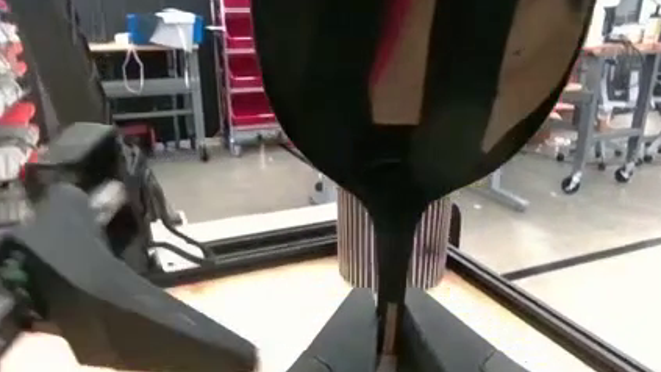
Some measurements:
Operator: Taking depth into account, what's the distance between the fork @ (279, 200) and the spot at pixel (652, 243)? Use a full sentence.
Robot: I can't see the fork here.
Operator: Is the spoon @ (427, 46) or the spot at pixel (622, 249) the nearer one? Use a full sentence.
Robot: Comparing the spoon @ (427, 46) and the spot at pixel (622, 249), the smaller distance from the camera belongs to the spoon @ (427, 46).
